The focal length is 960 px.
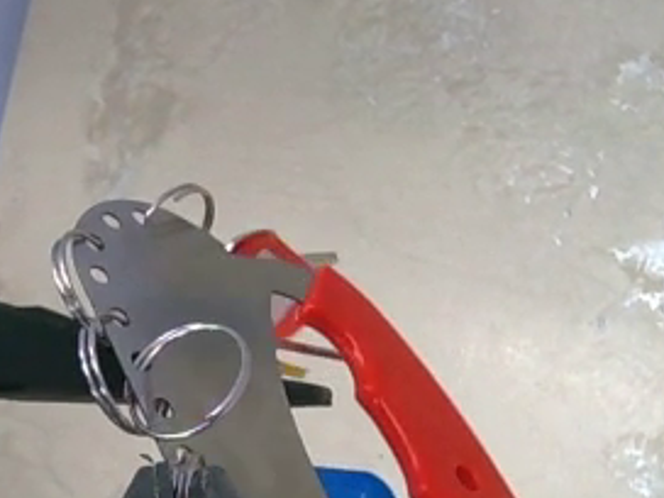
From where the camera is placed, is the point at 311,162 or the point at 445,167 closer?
the point at 445,167

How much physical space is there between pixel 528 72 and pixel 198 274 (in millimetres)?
334

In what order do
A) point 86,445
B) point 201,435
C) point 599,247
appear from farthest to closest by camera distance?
point 86,445 → point 599,247 → point 201,435

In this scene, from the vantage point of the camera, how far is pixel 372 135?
52.7cm

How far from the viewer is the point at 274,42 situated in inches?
22.84

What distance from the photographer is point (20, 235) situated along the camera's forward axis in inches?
27.17

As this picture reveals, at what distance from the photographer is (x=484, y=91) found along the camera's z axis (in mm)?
495

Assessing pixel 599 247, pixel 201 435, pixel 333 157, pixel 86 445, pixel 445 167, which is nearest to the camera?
pixel 201 435

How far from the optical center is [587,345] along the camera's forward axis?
43.8 cm

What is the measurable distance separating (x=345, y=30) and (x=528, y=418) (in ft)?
0.778

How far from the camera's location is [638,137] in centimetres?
44.7

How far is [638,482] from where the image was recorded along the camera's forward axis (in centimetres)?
41.3

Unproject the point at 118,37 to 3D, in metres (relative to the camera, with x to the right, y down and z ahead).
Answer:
(-0.146, -0.142, 0.663)

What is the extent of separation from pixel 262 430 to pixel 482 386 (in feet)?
1.006

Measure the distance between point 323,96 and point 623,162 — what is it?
174 mm

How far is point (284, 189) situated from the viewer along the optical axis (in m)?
0.555

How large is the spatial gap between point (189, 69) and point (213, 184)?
8.2 centimetres

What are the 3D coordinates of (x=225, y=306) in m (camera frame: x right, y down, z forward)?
(-0.020, 0.011, 0.180)

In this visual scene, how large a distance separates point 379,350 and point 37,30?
59.5 centimetres

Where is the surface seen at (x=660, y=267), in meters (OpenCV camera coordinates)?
(0.137, 0.009, 0.428)

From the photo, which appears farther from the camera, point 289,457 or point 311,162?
point 311,162

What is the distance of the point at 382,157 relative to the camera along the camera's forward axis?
521mm

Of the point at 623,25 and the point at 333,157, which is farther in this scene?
the point at 333,157
